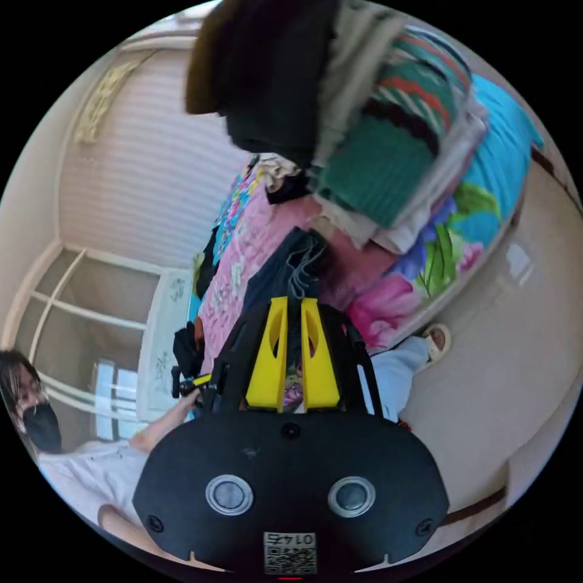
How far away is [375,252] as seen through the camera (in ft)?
0.813

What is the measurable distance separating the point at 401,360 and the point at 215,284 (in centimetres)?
109.3

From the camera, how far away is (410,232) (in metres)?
0.183

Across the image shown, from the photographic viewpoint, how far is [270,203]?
57.4 centimetres

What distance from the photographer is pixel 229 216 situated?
4.333 ft

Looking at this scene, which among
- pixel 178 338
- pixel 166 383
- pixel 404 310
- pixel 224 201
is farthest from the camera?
pixel 224 201

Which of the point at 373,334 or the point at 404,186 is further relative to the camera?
the point at 373,334

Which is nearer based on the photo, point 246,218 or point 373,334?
point 373,334

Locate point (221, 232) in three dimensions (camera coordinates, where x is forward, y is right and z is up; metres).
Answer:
(1.418, -0.639, 0.600)

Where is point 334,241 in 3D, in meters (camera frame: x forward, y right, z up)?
(0.320, 0.087, 0.112)

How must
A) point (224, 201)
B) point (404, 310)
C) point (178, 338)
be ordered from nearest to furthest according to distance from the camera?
point (404, 310) → point (178, 338) → point (224, 201)

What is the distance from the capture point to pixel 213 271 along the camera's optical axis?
1.289m

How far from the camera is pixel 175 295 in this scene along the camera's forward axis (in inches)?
79.43

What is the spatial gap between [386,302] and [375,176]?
7.18 inches

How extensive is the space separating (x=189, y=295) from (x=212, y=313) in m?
1.456

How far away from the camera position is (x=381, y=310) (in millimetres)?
253

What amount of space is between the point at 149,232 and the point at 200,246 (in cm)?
80.4

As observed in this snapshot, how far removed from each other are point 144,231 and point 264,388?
9.089ft

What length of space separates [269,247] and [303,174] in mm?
244

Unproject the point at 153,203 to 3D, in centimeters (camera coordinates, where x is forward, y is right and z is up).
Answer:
(153.8, -173.7, 118.9)

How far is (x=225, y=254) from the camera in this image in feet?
3.289

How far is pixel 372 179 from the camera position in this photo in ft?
0.468

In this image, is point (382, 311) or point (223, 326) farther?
point (223, 326)
